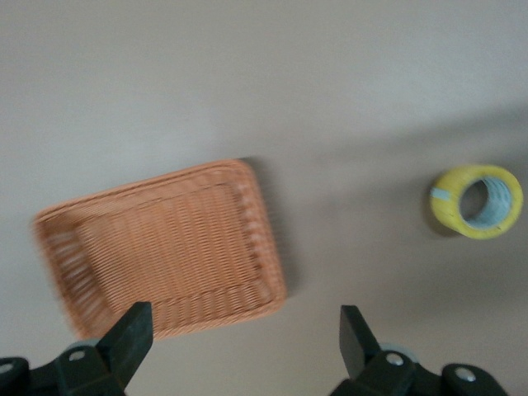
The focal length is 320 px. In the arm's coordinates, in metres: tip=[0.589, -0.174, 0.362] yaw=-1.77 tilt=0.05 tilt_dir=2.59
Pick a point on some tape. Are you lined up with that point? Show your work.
Tape: pixel (449, 209)
Going straight down, the gripper lands at: (264, 209)
Offset right in the image ~ 0.276 m
Offset up in the image ~ 0.001 m
Image right, in the arm's axes = (cos(yaw), sin(yaw)) = (cos(-1.77), sin(-1.77)) = (-0.198, -0.980)
Image up, in the arm's axes = (-sin(yaw), cos(yaw)) = (0.980, -0.198)
Move = offset right * image right + offset up * image up = 0.276 * (-0.198, -0.980) + 0.001 * (0.980, -0.198) = (-0.054, -0.271) m
Target = tip + move = (0.589, -0.174) + (-0.054, -0.271) = (0.535, -0.445) m
Distance to move = sqrt((-0.054)**2 + (-0.271)**2) = 0.276 m
Lined up (within 0.02 m)? 0.276 >= 0.02, so no
